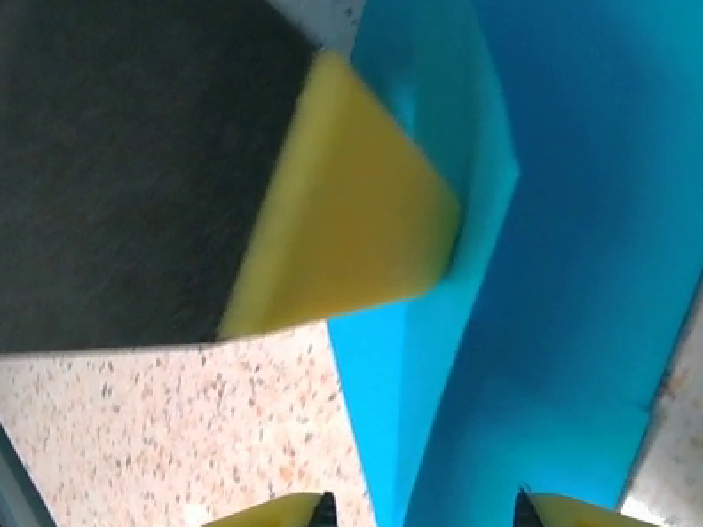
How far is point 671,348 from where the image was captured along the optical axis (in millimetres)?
109

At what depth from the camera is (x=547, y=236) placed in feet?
0.414

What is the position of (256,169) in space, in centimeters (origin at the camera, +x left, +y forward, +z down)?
(1.0, 7.8, -1.0)

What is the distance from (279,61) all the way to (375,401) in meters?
0.097

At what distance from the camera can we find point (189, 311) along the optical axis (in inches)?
3.14

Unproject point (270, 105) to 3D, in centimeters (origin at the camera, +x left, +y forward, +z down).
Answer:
(0.9, 7.8, -1.7)

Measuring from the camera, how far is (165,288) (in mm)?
78

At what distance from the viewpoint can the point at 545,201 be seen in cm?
12.7

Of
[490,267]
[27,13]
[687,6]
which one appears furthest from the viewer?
[490,267]

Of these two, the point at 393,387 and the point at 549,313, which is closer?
the point at 549,313

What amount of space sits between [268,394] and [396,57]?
0.093 meters

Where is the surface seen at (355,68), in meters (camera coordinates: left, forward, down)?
(-0.001, 0.169, -0.047)

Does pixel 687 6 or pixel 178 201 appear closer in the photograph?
pixel 178 201

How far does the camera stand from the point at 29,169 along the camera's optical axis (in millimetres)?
71

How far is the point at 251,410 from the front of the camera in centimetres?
19.4

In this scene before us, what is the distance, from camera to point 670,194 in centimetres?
11.0

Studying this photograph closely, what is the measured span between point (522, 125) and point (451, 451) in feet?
0.218

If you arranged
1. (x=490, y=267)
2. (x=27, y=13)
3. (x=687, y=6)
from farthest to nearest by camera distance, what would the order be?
(x=490, y=267), (x=687, y=6), (x=27, y=13)

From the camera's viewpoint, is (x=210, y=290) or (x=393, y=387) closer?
(x=210, y=290)

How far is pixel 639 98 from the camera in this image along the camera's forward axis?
0.115m

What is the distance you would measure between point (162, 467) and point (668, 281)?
6.86 inches

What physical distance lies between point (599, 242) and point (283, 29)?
69 mm
